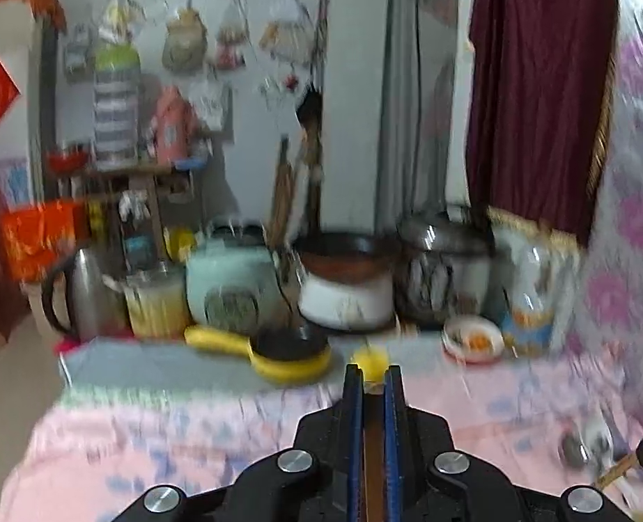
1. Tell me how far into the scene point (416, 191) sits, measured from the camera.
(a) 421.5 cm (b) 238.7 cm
b
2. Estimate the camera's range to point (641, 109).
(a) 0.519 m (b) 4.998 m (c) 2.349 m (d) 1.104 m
a
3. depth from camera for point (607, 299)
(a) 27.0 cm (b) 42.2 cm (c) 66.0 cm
c
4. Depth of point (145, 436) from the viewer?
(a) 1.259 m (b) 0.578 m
b
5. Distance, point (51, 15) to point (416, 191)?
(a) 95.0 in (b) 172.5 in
a
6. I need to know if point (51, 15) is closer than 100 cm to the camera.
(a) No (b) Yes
a
